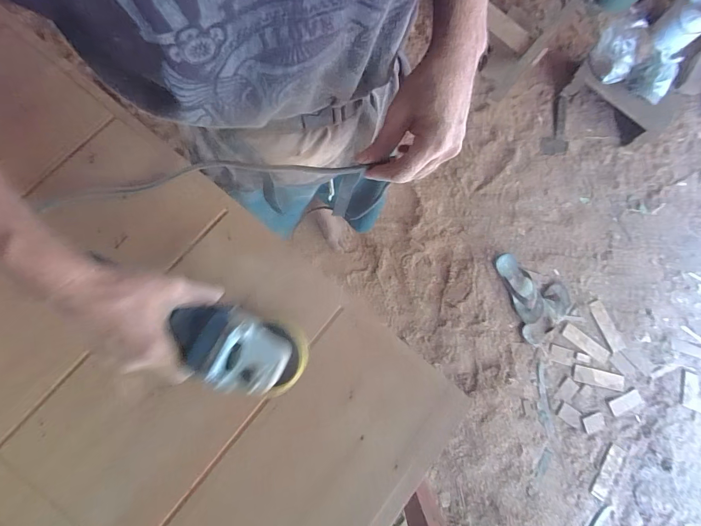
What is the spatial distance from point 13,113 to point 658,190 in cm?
187.5

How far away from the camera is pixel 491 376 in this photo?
3.996ft

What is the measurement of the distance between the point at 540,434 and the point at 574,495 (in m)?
0.196

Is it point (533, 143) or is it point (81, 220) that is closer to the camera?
point (81, 220)

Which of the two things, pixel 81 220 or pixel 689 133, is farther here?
pixel 689 133

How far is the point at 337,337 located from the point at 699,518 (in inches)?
55.46

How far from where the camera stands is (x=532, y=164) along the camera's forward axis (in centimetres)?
140.1

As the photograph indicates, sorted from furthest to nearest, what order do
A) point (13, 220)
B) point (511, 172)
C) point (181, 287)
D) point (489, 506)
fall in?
point (511, 172)
point (489, 506)
point (181, 287)
point (13, 220)

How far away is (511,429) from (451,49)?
3.939 feet

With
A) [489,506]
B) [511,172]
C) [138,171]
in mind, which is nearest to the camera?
[138,171]

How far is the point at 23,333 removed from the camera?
0.436m

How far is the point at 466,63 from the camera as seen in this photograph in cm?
32.9

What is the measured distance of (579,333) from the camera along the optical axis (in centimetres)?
126.6

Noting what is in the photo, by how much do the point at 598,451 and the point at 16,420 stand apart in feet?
4.815

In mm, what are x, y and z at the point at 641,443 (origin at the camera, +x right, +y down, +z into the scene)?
(939, 583, 1175)

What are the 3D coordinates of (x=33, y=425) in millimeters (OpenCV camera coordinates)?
(-369, 188, 423)

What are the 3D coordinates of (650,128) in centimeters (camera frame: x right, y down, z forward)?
(116.0, -52.1, 140.5)

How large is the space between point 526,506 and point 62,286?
4.418 feet

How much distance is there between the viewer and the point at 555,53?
152.2cm

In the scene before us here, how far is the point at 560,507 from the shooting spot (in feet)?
3.709

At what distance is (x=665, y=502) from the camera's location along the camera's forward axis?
1123mm

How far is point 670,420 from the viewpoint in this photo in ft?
3.951

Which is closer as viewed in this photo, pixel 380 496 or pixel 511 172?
pixel 380 496
